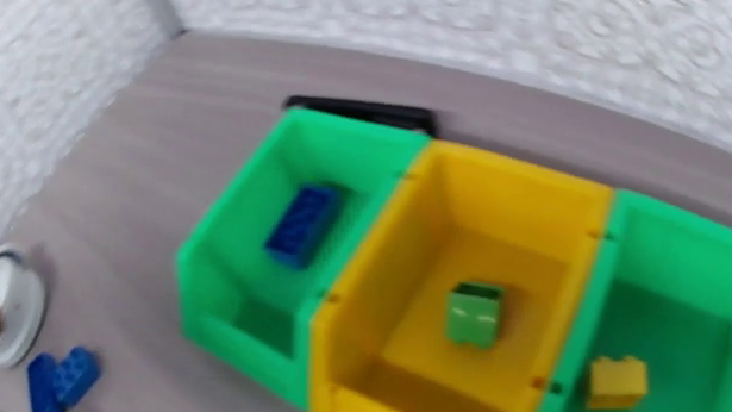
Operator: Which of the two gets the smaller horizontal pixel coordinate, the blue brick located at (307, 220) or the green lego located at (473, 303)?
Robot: the blue brick
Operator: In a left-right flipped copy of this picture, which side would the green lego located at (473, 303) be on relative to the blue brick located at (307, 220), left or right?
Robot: left
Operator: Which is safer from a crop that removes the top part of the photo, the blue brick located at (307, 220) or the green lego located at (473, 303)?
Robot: the green lego
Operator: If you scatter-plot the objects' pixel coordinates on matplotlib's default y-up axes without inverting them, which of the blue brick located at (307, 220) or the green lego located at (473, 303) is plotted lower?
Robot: the blue brick
